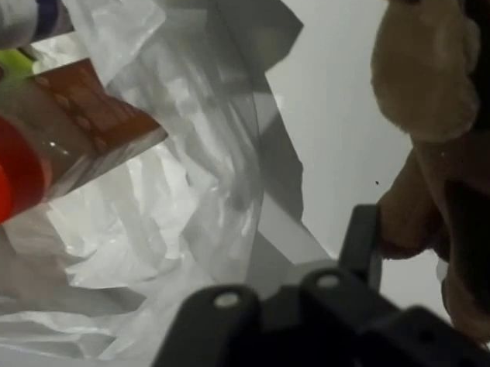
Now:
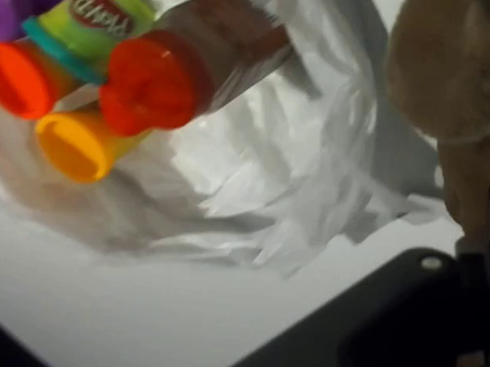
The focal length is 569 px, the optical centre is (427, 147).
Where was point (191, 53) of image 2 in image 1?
[17, 143]
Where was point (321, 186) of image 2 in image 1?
[182, 285]
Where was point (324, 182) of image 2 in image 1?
[186, 281]
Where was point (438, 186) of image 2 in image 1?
hidden
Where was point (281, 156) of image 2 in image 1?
[158, 233]
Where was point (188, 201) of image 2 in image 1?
[57, 262]
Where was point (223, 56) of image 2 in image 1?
[65, 144]
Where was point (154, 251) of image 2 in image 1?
out of view
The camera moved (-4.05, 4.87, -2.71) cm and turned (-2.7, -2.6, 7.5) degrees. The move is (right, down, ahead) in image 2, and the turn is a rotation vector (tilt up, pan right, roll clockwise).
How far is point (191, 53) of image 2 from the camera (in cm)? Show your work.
Match in image 1: (17, 143)
Lens distortion: small
With the camera's turn undone = (17, 143) rotated by (2.7, 2.6, -7.5) degrees = (56, 167)
Shift in x = 56 − 191 = -135 px
Pixels from centre = 56 − 427 = -371 px
Depth = (focal length × move right − pixels from centre × move ahead) / shift = (569 × (-4.05) − (-371) × (-2.71)) / (-135) = (-2304.45 − 1005.41) / (-135) = -3309.86 / (-135) = 24.5 cm
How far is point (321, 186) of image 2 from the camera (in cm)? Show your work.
Match in image 1: (182, 285)
Lens distortion: small
With the camera's turn undone = (182, 285) rotated by (2.7, 2.6, -7.5) degrees = (232, 283)
Shift in y = 283 − 186 = 97 px
Pixels from centre = 283 − 147 = 136 px
Depth = (focal length × move down − pixels from centre × move ahead) / shift = (569 × 4.87 − 136 × (-2.71)) / 97 = (2771.03 − (-368.56)) / 97 = 3139.59 / 97 = 32.4 cm
